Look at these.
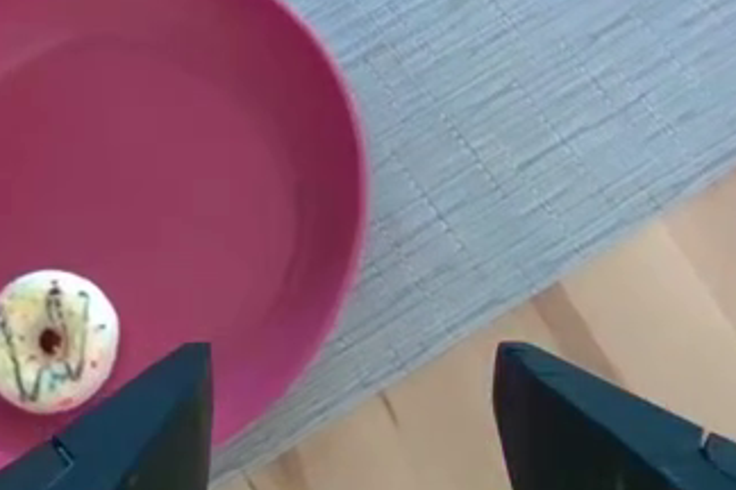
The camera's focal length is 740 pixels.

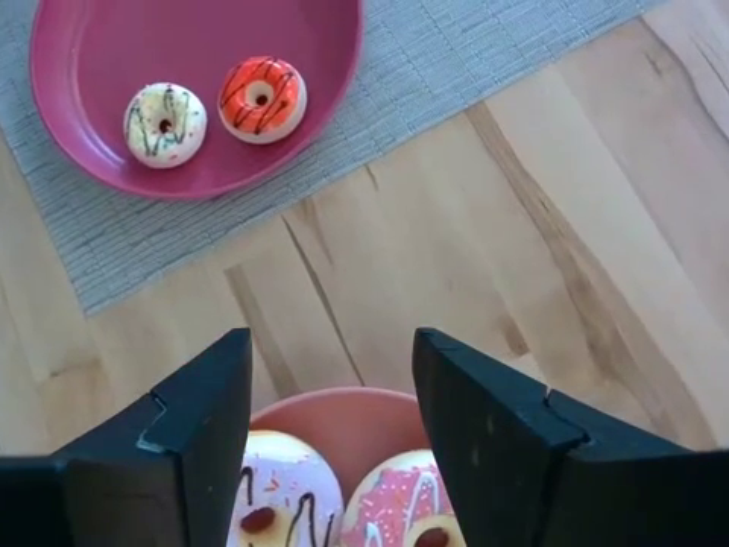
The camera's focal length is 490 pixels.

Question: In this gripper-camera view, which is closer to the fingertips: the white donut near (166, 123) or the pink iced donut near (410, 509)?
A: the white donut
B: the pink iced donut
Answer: B

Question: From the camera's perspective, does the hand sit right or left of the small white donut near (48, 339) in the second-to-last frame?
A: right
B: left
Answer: A

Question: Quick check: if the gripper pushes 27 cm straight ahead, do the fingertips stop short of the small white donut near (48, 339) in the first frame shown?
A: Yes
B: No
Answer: B

